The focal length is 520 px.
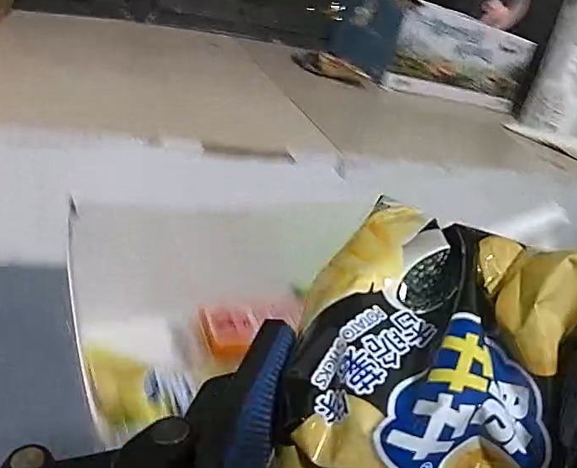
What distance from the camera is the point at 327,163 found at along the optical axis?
0.506 meters

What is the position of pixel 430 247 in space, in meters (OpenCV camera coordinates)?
(0.032, 0.003, 0.115)

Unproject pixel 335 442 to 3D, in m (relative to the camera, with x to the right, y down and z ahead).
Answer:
(0.007, 0.040, 0.094)

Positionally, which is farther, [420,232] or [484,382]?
[420,232]

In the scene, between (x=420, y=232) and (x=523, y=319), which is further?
(x=420, y=232)

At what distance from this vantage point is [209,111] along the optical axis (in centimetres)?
53.1

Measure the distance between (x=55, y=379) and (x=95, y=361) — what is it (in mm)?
99

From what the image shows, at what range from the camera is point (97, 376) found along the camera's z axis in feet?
0.898

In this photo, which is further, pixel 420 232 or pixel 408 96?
pixel 408 96

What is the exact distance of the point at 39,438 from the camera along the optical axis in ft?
0.986

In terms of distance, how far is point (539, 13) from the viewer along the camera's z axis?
920mm

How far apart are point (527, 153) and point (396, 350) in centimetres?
70.9

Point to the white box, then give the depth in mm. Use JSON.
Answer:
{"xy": [132, 252], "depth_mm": 384}

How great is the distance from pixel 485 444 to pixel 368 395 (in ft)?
0.080

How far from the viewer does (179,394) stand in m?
0.271

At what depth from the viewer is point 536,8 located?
934 millimetres

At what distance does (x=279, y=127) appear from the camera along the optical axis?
53.6cm

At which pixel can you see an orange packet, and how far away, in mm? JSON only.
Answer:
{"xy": [237, 328], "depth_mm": 351}

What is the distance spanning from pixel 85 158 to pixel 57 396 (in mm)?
196
